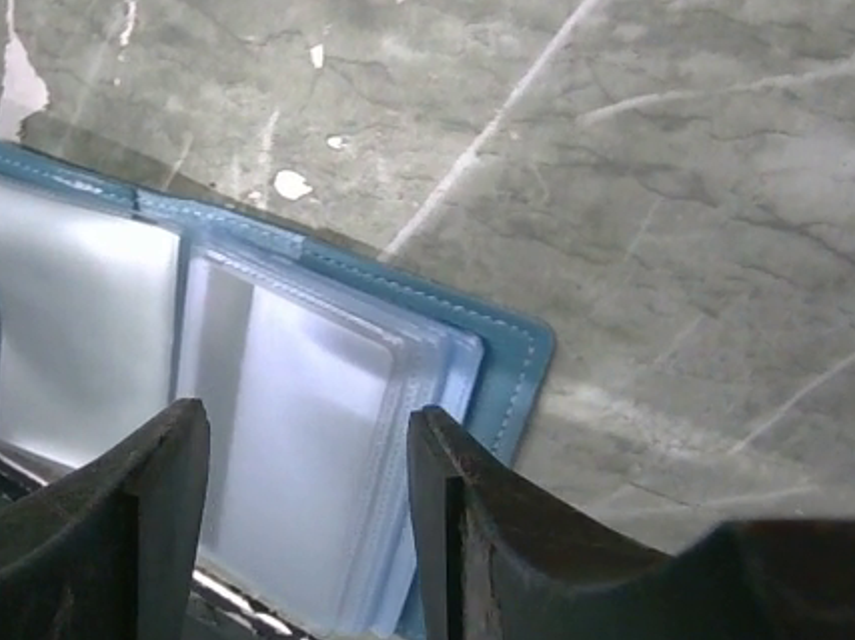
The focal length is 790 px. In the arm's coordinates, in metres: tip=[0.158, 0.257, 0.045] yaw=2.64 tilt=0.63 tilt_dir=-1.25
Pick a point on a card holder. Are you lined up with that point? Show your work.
Card holder: at (293, 287)
Spot straight below the gripper: (389, 344)
Gap right in the picture ~ -0.024 m
Gap up in the picture ~ 0.008 m
Picture right, in the arm's axes = (cos(yaw), sin(yaw)) = (cos(2.64), sin(2.64)) = (-0.877, 0.481)
Picture up, in the arm's axes = (-sin(yaw), cos(yaw)) = (-0.481, -0.877)
Move = gap right * picture right + gap up * picture up = -0.024 * (-0.877, 0.481) + 0.008 * (-0.481, -0.877) = (0.017, -0.019) m
Target = tip + move = (0.158, 0.257) + (0.017, -0.019) = (0.175, 0.238) m
Distance to move = sqrt(0.017**2 + (-0.019)**2) = 0.025 m
Lined up (within 0.02 m)? 0.025 >= 0.02, so no
